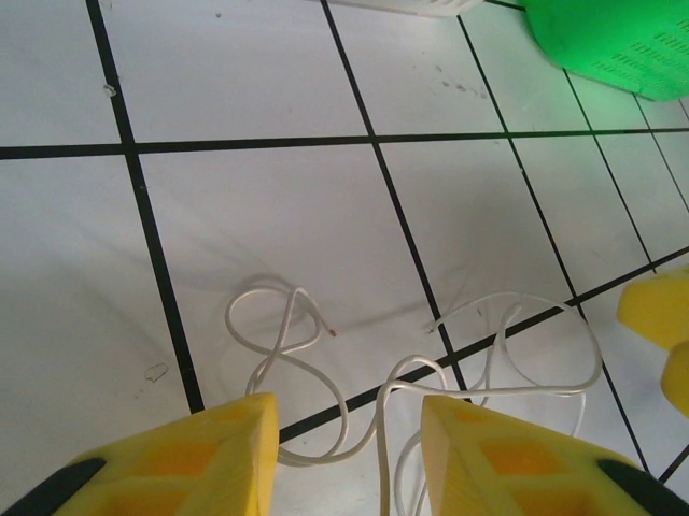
Pixel x=84, y=68 is at a depth of 13.5 centimetres.
The distance from the camera to pixel x=618, y=441 is 21.1 centimetres.
Pixel x=99, y=438 sits 10.9 centimetres from the camera.
Along the optical axis, pixel x=531, y=400 is offset behind pixel x=364, y=317 by 3.1 centimetres.
The photo places pixel x=426, y=132 at a depth of 20.8 centimetres.
As the crow flies, pixel x=618, y=441 to pixel x=531, y=400 is 6.4 centimetres.
From the viewpoint of this photo, pixel x=351, y=22 is 20.5 centimetres away.
